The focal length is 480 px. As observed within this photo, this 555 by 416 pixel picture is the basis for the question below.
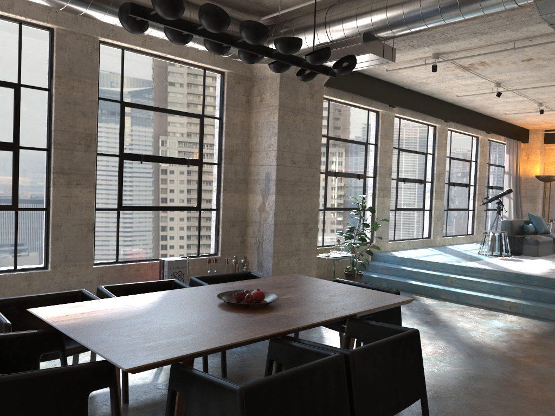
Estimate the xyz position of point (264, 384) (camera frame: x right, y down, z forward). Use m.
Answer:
(-0.06, 0.76, 2.05)

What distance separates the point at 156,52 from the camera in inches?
227

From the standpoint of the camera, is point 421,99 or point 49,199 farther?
point 421,99

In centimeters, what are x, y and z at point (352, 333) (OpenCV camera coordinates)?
(51, 86, 326)

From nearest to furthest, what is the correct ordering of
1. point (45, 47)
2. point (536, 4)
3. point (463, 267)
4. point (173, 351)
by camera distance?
point (173, 351) < point (536, 4) < point (45, 47) < point (463, 267)

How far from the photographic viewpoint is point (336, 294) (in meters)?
3.77

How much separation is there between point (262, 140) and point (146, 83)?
1.73 m

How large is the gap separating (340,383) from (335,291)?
151 cm

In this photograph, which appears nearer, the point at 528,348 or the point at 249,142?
the point at 528,348

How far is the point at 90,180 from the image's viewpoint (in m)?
5.31

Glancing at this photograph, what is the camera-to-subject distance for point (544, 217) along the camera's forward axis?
14.3 meters

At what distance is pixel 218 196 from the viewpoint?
6613 millimetres

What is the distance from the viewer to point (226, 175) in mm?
6627

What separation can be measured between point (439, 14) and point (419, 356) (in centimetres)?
311

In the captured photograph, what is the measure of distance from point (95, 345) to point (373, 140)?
7556 mm

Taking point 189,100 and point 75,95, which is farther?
point 189,100

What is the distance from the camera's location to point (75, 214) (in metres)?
5.21

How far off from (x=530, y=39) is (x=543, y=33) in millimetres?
233

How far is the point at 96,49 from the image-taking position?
528 cm

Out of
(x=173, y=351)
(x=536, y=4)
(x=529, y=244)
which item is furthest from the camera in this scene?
(x=529, y=244)

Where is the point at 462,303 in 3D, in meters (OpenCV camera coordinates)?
(2.73, 1.41, 7.10)

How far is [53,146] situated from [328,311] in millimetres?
3494

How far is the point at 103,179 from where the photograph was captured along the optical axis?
549 cm
